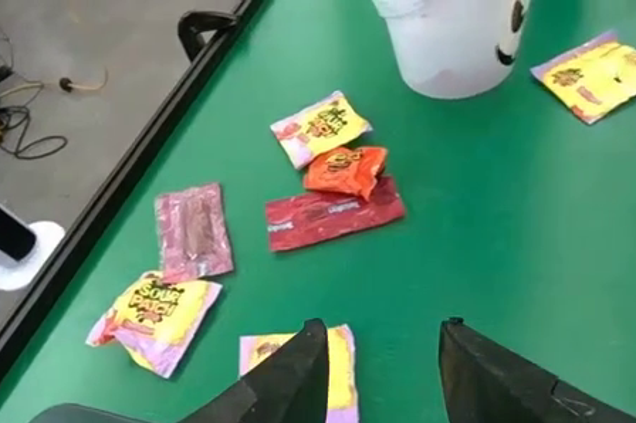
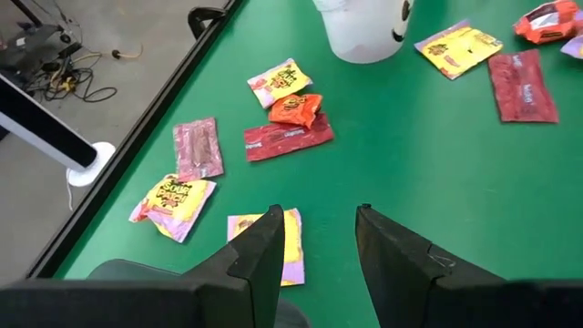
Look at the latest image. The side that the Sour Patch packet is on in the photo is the left.
